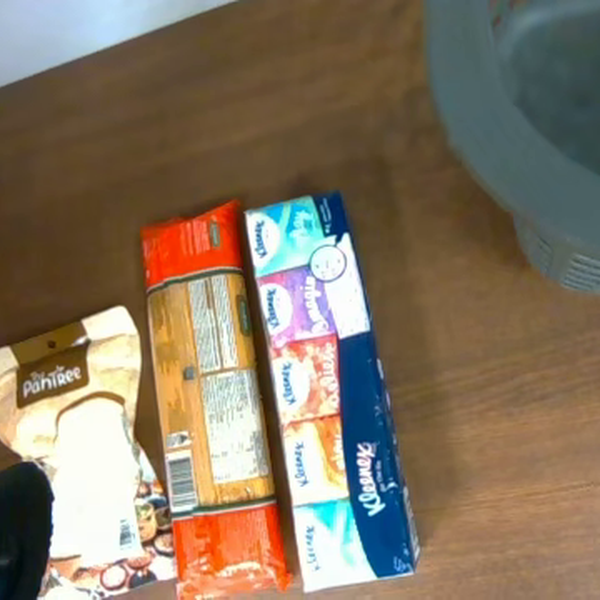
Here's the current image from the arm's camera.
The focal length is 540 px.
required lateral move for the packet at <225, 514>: left
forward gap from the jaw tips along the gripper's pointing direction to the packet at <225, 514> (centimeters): 21.6
